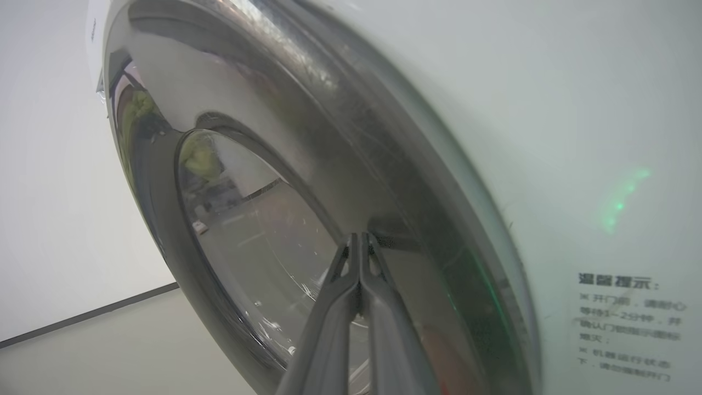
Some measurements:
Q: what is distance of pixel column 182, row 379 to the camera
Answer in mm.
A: 789
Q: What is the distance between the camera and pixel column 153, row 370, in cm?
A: 84.9
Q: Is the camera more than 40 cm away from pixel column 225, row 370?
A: Yes.
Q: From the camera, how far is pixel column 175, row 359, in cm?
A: 87.3
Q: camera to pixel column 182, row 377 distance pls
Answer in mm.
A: 797
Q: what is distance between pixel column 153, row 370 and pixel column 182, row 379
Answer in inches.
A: 6.0
